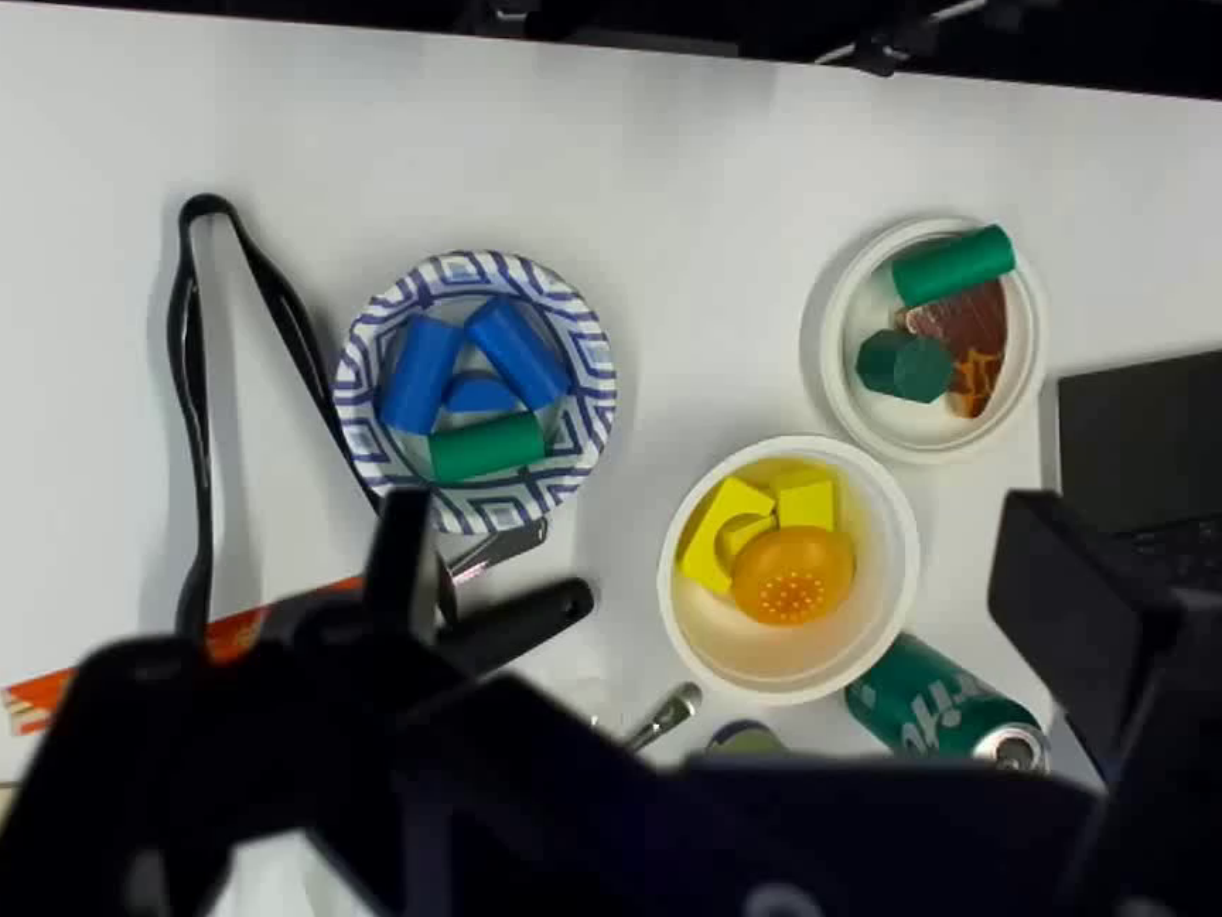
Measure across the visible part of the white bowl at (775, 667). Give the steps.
Physical span: about 15.5 cm
Edge pixels: (683, 659), (895, 480)
Span in pixels = sqrt((895 - 683)^2 + (659 - 480)^2) = 277 px
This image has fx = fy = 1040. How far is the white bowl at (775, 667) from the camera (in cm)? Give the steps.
Distance = focal length * physical span / span in pixels = 1040 * 15.5 / 277 = 58.2 cm
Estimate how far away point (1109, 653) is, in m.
0.129
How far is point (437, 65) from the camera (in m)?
0.553
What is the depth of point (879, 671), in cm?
62.6
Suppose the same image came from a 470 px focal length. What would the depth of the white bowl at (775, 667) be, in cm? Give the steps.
Distance = focal length * physical span / span in pixels = 470 * 15.5 / 277 = 26.3 cm
